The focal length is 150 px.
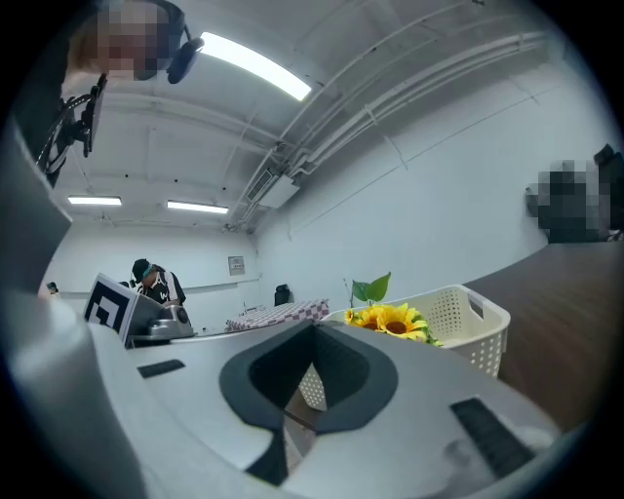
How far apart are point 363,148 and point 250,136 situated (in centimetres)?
188.3

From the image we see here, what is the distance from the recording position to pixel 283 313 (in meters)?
1.422

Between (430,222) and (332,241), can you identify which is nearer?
(430,222)

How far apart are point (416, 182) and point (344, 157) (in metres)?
1.283

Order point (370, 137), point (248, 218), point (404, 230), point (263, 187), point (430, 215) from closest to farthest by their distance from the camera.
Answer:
point (430, 215) < point (404, 230) < point (370, 137) < point (263, 187) < point (248, 218)

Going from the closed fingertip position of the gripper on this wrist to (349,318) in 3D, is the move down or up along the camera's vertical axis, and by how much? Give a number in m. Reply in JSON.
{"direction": "down", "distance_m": 0.084}

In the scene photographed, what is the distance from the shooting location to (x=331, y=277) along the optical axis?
8.079 ft

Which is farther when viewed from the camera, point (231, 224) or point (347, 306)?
point (231, 224)

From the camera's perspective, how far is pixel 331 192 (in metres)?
2.467

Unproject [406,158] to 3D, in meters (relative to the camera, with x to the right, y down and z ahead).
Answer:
(1.246, -1.174, 1.596)

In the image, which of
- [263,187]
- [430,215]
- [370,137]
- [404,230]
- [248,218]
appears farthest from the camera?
[248,218]

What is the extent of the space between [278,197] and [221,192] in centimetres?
141.1

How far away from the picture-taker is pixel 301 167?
230.8cm

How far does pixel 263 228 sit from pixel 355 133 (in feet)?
10.848

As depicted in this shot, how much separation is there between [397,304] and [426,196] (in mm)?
1784

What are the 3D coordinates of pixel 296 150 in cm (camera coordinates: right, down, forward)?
(-27.4, -166.9, 229.0)

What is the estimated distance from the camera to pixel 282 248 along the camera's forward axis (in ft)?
11.375

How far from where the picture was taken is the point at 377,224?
1.923m

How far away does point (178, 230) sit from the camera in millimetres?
3004

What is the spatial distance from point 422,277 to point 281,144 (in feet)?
8.110

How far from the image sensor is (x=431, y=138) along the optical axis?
1.323 metres

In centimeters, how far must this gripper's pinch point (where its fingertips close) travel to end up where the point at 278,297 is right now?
342.5

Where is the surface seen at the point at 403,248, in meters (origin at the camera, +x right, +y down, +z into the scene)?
(1.143, 0.022, 1.687)

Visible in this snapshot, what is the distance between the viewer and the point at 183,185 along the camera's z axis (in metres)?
2.334

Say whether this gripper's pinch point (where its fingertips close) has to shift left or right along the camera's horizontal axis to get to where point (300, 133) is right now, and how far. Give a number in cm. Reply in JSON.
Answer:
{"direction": "left", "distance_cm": 20.7}

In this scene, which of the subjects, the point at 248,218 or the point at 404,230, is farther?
the point at 248,218

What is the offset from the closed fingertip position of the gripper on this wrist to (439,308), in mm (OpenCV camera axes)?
(310, 96, 166)
